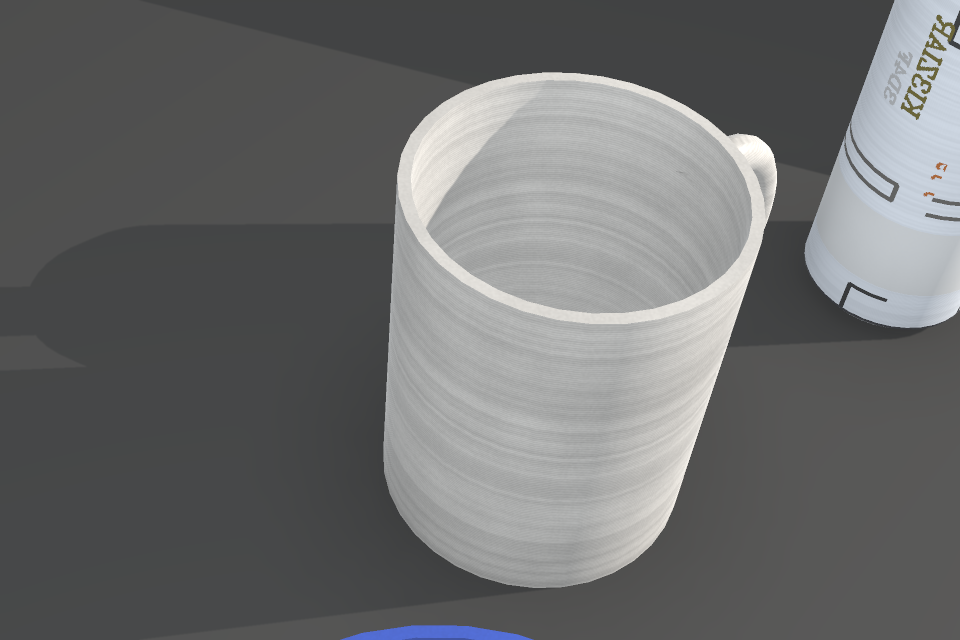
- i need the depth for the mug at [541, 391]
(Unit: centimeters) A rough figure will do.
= 29
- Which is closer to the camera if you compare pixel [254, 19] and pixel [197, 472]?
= pixel [197, 472]
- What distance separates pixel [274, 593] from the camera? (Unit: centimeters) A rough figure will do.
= 34
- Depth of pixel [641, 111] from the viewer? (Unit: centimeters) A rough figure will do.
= 33
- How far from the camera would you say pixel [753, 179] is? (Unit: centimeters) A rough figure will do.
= 31
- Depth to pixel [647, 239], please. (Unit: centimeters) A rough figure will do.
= 36
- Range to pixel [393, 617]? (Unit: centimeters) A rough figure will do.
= 34
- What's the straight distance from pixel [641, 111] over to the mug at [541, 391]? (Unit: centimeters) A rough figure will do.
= 8
